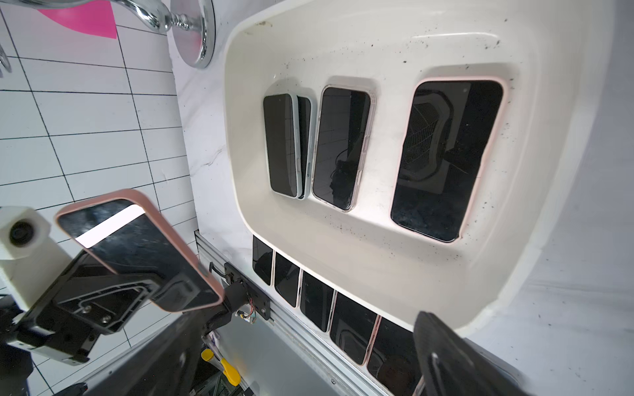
Input: How far are the fingers' ends from the phone at (117, 226)?
Output: Something like 15.3 cm.
